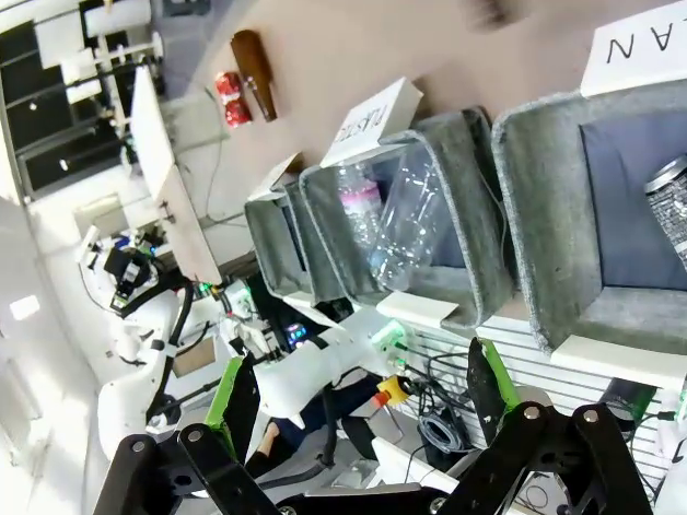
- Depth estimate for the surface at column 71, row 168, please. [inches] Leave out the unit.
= 186.7
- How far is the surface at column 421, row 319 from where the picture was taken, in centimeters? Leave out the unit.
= 47.8
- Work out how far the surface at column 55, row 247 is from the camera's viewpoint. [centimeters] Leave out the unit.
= 461.7
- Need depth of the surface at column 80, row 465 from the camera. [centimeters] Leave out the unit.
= 267.8
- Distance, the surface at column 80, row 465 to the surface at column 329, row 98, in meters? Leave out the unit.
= 3.779
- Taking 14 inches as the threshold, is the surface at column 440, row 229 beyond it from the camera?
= Yep.
